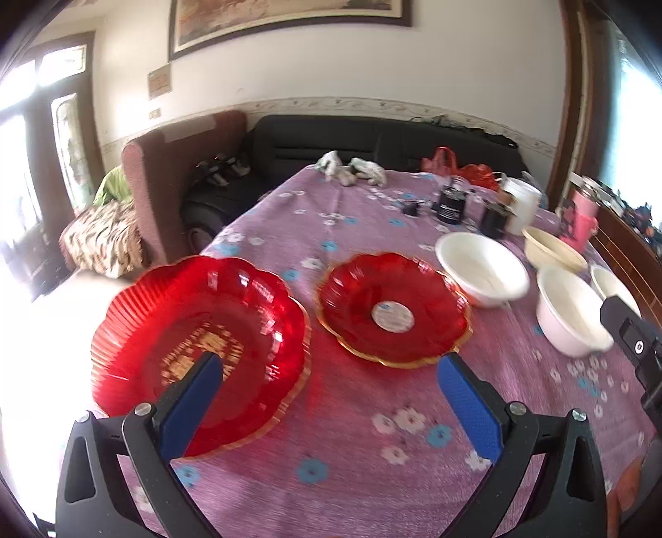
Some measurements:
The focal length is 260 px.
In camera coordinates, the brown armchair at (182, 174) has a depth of 1091 mm.
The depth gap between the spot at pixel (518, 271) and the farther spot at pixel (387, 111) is 1120 mm.
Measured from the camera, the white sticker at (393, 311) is 275 mm away.
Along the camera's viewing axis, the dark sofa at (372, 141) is 1339 mm out.
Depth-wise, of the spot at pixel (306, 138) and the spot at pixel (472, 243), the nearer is the spot at pixel (472, 243).
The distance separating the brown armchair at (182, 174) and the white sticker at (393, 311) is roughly 1313 mm.
